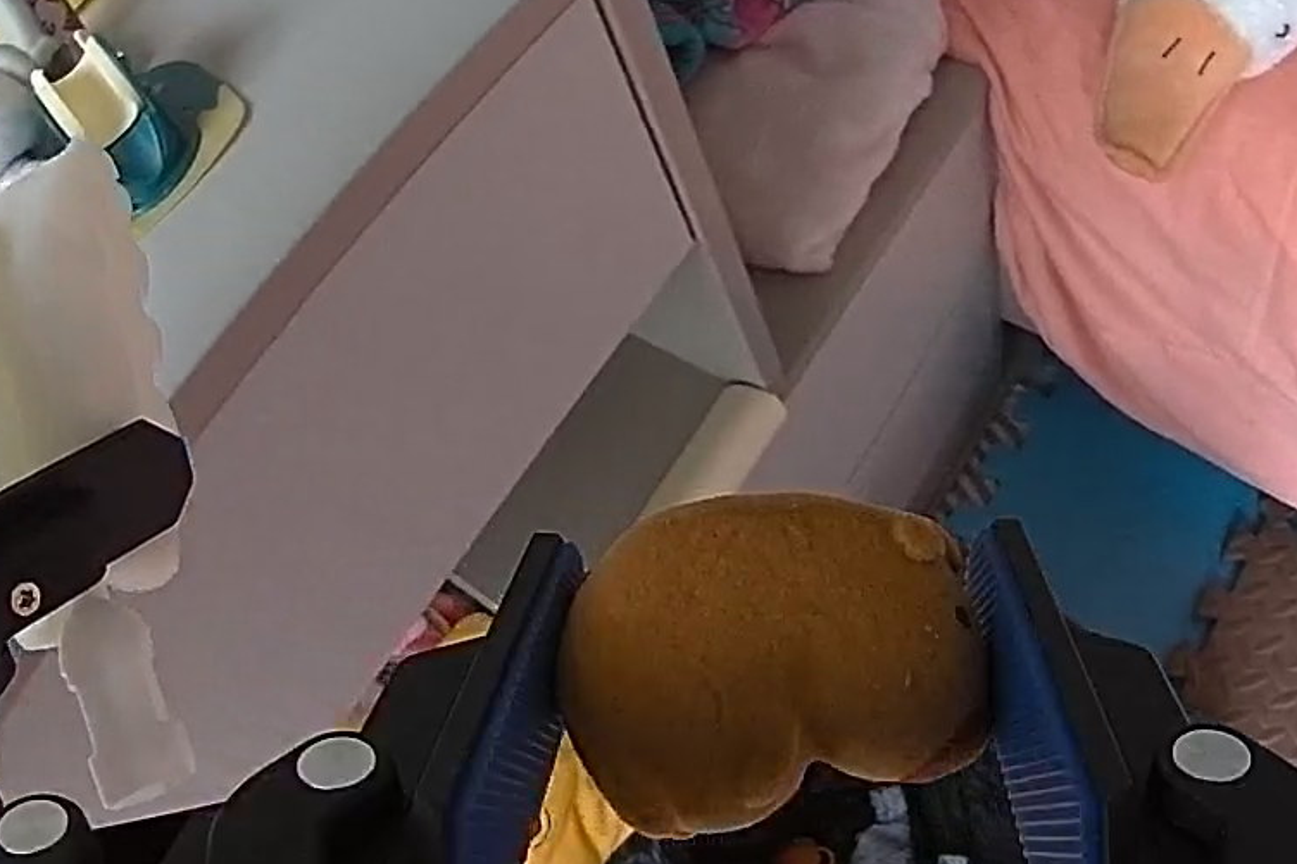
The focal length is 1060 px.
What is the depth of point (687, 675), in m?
0.099
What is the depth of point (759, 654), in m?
0.100
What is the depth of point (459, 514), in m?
0.399
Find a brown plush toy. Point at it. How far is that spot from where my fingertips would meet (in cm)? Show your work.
Where the fingertips would meet: at (783, 585), depth ≈ 12.9 cm
Brown plush toy: at (742, 640), depth ≈ 10.0 cm
Ahead = object depth − fingertip depth = 10.0 − 12.9 = -2.9 cm
Right of the fingertips ≈ -0.4 cm
Down from the fingertips ≈ -0.2 cm
Distance = √(ahead² + right² + down²) = √((-2.9)² + (-0.4)² + (-0.2)²) = 2.9 cm
